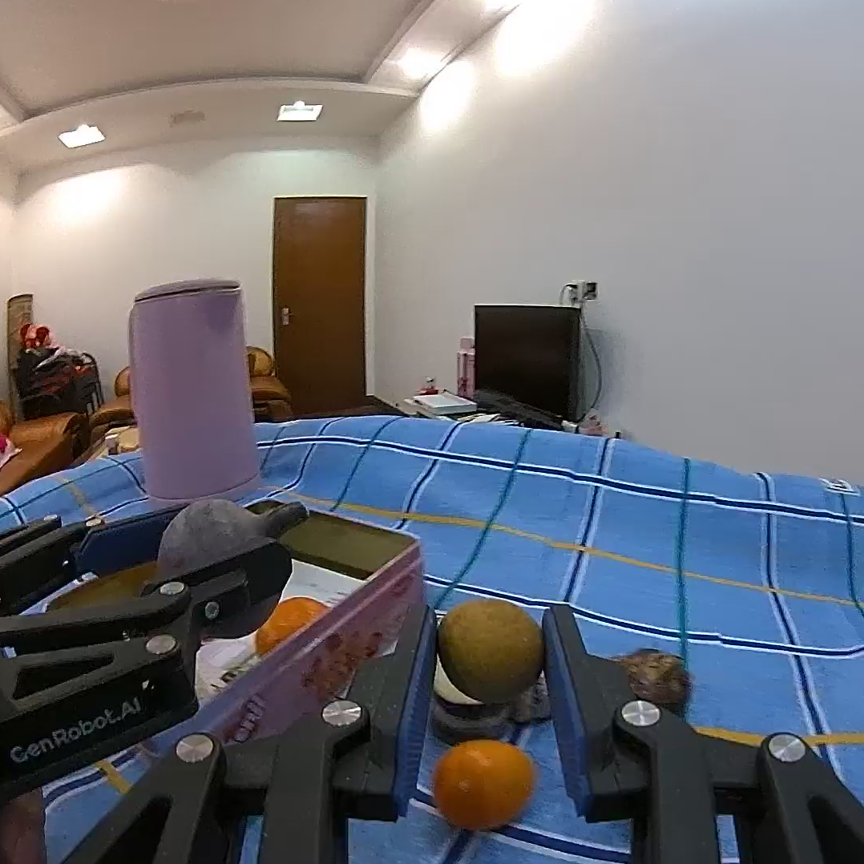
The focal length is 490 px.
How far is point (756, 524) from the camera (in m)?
0.363
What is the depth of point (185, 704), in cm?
8.9
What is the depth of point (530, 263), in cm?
212.8
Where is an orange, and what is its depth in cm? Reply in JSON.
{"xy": [486, 781], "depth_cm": 15.9}
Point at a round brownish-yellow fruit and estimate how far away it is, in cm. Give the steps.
Location: (490, 643)
Endpoints: (491, 599), (491, 702)
Apparent size = 702 − 599 = 103 px
True size ≈ 2.5 cm
Distance = focal length × true size / apparent size = 490 × 2.5 / 103 = 11.9 cm
